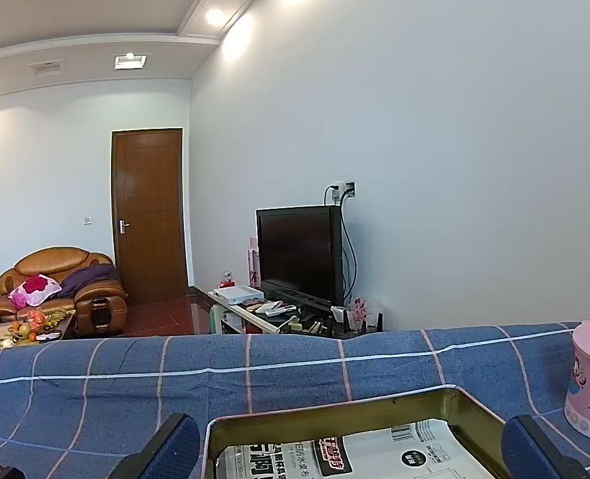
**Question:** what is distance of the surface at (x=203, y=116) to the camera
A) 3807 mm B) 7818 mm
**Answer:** A) 3807 mm

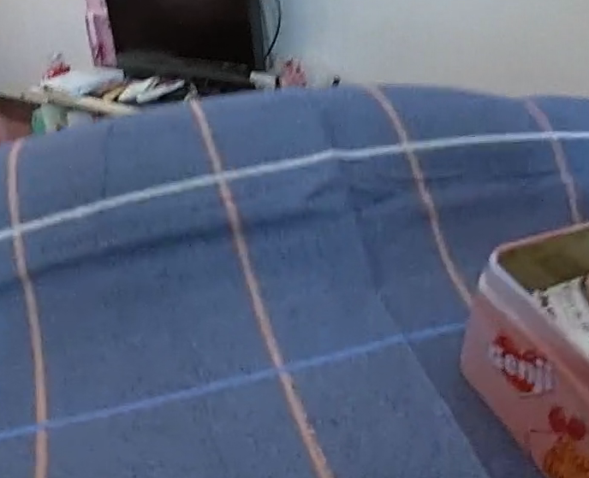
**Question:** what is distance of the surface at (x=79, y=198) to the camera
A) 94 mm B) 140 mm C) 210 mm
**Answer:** C) 210 mm

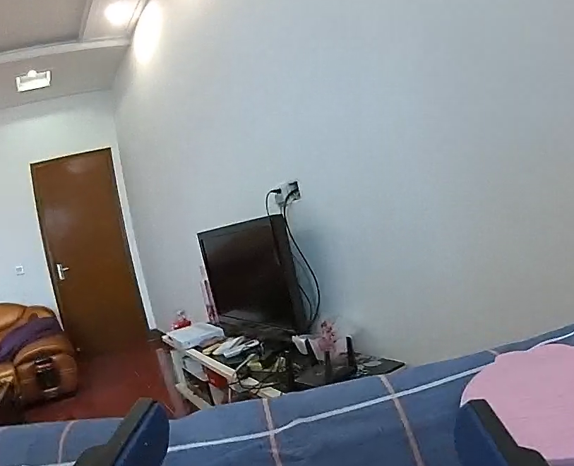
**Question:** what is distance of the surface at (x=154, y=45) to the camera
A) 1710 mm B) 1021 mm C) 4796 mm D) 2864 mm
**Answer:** D) 2864 mm

